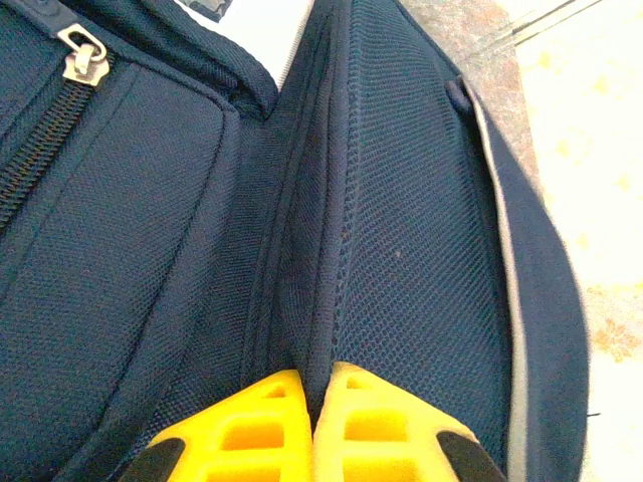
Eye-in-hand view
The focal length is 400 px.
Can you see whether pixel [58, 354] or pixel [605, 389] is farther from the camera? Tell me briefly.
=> Pixel [605, 389] is the farther one.
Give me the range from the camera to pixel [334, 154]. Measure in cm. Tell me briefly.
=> 10.6 cm or so.
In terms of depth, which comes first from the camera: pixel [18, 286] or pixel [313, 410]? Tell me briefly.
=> Pixel [313, 410], by the look of it.
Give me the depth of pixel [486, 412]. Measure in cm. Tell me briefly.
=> 12.7 cm or so.
